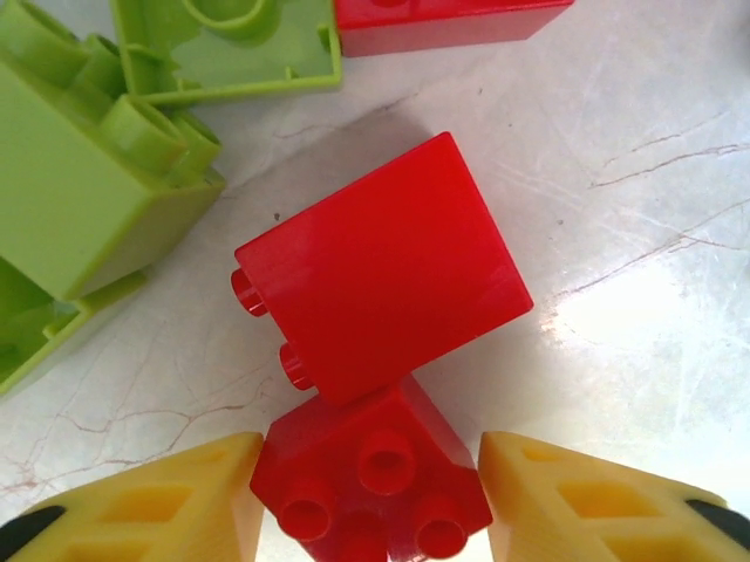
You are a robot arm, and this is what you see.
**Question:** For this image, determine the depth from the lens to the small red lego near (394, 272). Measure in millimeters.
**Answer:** 73 millimeters

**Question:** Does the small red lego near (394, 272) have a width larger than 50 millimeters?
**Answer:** no

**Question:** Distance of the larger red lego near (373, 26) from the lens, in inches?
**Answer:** 2.5 inches

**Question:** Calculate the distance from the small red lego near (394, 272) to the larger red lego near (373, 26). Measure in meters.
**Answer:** 0.036 meters

